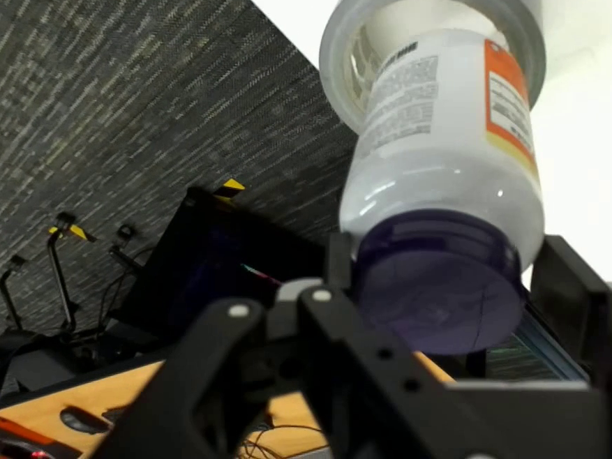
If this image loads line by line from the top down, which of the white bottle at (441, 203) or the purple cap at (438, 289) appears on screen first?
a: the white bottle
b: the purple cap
a: the white bottle
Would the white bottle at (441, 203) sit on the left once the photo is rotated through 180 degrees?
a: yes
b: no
a: yes
